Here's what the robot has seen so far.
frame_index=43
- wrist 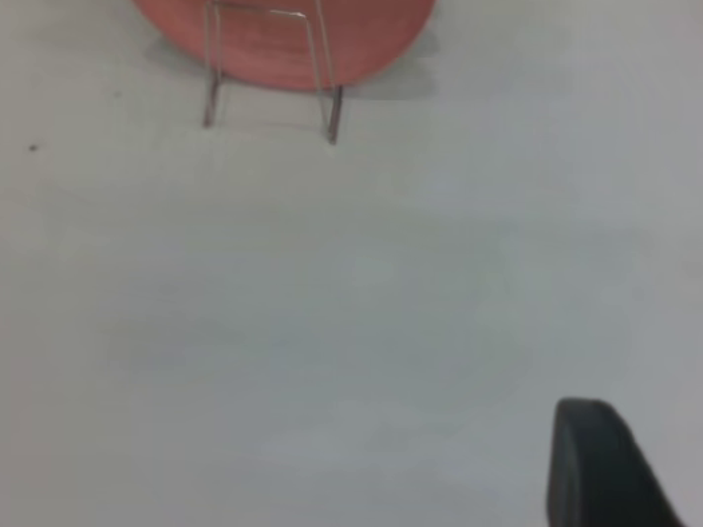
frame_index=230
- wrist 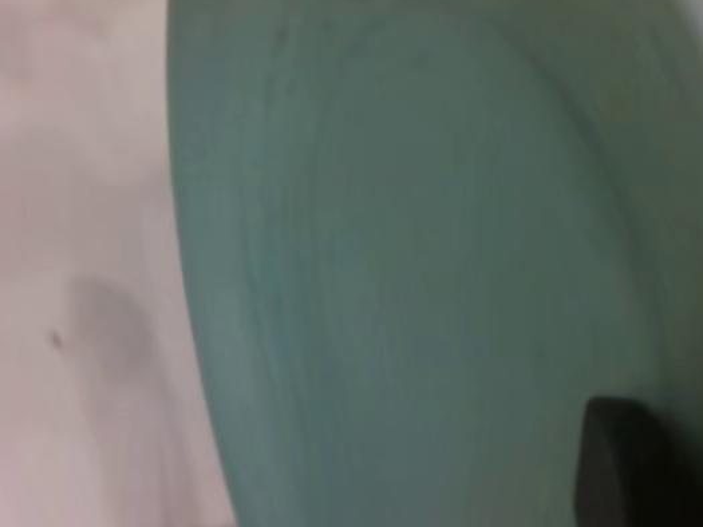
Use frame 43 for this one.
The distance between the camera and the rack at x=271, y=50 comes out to 53.5 cm.
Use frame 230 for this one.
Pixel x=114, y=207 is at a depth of 40.4 cm.
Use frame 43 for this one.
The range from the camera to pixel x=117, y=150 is 52.3 cm.
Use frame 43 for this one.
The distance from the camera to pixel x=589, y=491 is 9.8 cm.
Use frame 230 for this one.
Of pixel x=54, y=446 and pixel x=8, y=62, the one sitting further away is pixel x=8, y=62.
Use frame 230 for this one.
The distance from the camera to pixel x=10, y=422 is 34.8 cm.
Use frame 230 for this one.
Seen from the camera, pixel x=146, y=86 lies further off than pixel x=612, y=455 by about 33.0 cm.
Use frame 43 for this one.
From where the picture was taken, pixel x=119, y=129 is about 53.2 cm away.
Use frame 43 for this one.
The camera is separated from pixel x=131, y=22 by 58.1 cm.
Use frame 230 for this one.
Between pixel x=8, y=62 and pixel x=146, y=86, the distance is 6.8 cm.
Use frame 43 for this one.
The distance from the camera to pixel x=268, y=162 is 52.1 cm.
